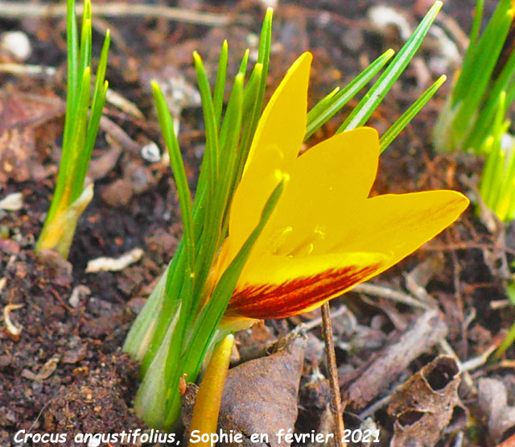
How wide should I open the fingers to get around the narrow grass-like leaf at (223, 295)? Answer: 3 mm
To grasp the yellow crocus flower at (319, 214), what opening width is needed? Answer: 33 mm
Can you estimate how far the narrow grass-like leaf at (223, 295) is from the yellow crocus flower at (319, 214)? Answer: 19 mm
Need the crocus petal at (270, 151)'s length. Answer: 31 mm
